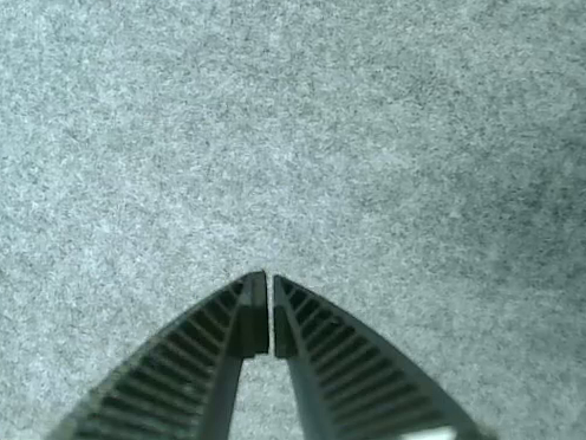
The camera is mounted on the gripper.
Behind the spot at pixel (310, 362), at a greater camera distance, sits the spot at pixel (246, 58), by 15.3 centimetres.
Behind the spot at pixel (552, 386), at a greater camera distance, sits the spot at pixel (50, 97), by 5.1 centimetres.
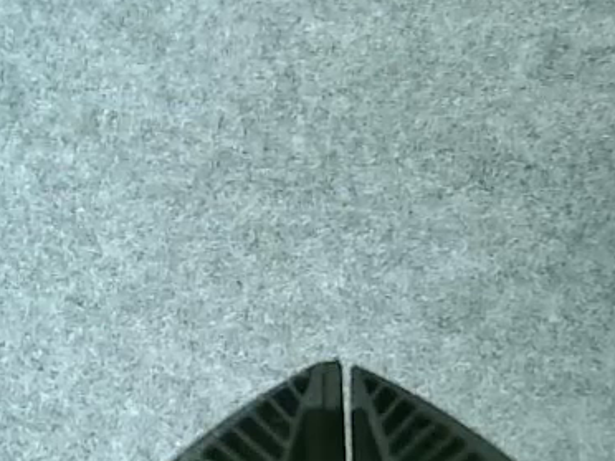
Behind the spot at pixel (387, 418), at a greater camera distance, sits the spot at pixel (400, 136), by 15.9 centimetres.
